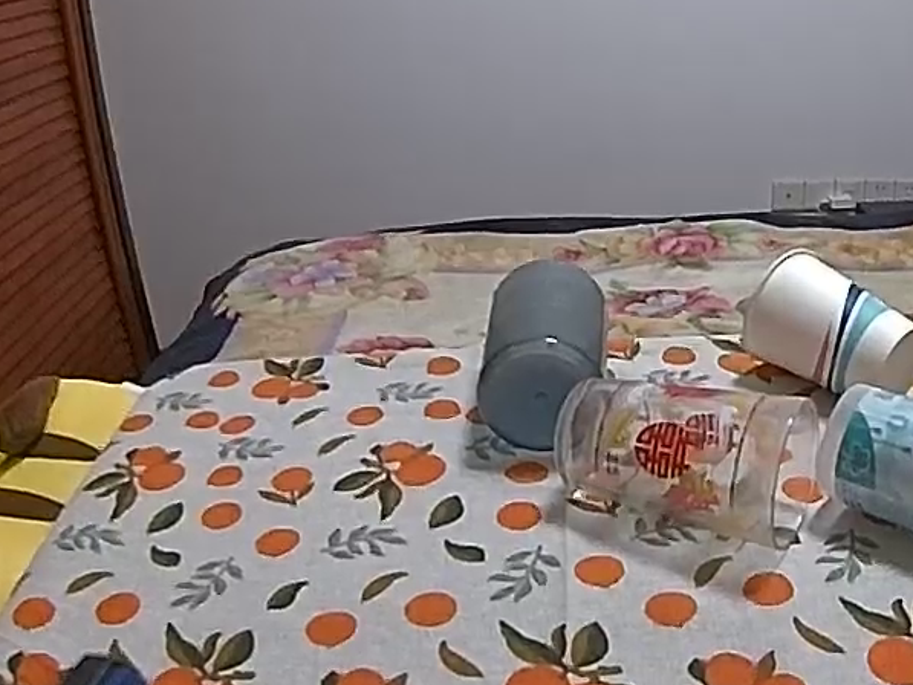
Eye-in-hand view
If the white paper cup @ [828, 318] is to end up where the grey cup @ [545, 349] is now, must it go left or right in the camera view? left
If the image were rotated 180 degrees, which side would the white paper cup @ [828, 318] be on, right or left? left
